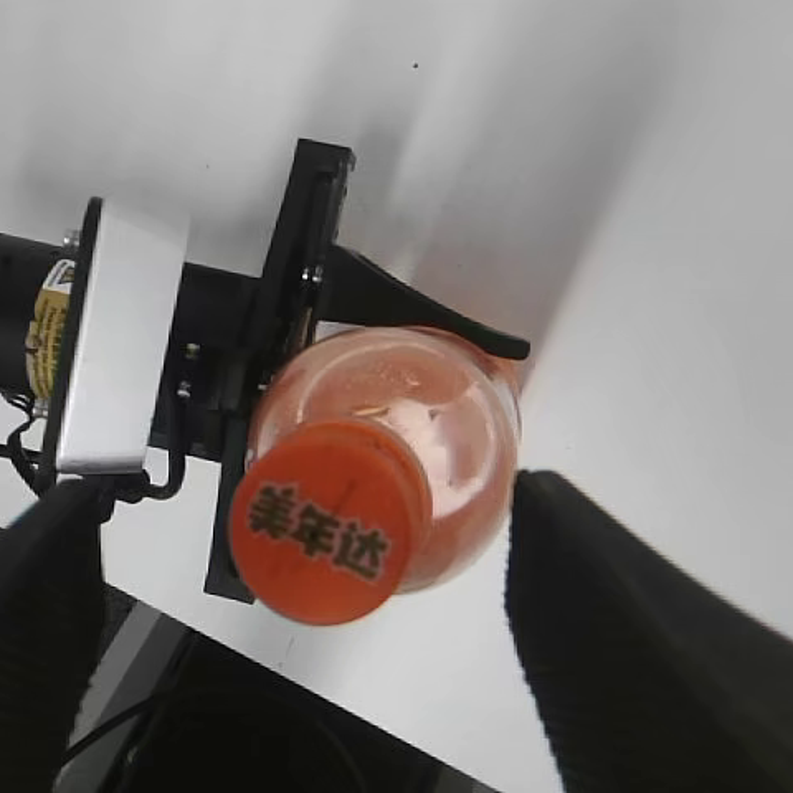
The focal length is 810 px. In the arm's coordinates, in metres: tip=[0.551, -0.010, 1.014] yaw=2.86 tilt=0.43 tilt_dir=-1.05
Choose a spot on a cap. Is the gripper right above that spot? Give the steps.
Cap: at (329, 529)
Where the gripper would land: (312, 530)
Offset right in the picture ≈ 0.003 m
Offset up in the picture ≈ 0.001 m
Picture right, in the arm's axes = (cos(yaw), sin(yaw)) = (cos(2.86), sin(2.86)) = (-0.961, 0.278)
Picture up, in the arm's axes = (-sin(yaw), cos(yaw)) = (-0.278, -0.961)
Move = offset right * picture right + offset up * picture up = 0.003 * (-0.961, 0.278) + 0.001 * (-0.278, -0.961) = (-0.003, 0.000) m
New position = tip + move = (0.551, -0.010) + (-0.003, 0.000) = (0.548, -0.010) m
Length of the move = sqrt((-0.003)^2 + 0.000^2) = 0.003 m
Lined up (within 0.02 m)? 0.003 < 0.02, so yes
